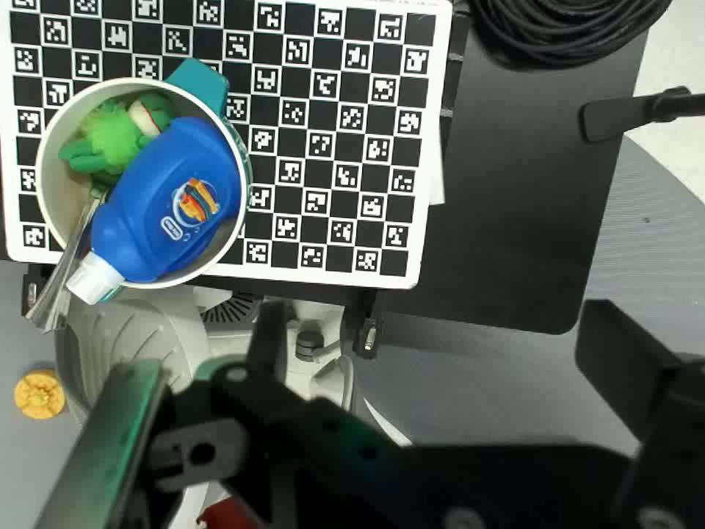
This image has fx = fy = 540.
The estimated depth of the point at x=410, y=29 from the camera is 0.395 meters.
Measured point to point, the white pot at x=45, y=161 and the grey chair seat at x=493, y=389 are 0.666 meters apart.
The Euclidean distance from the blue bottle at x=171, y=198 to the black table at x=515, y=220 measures 0.293 meters.
